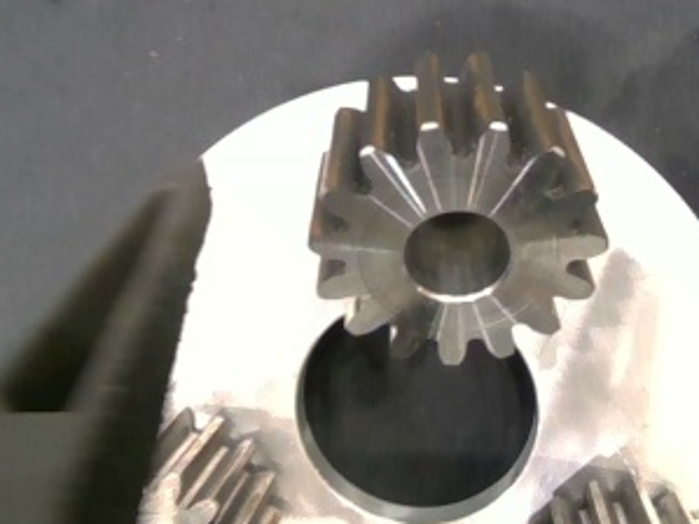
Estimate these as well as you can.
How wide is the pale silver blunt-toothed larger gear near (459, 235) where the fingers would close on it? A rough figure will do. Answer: Approx. 4 cm.
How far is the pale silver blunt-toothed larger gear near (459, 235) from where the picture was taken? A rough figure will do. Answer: Approx. 12 cm.
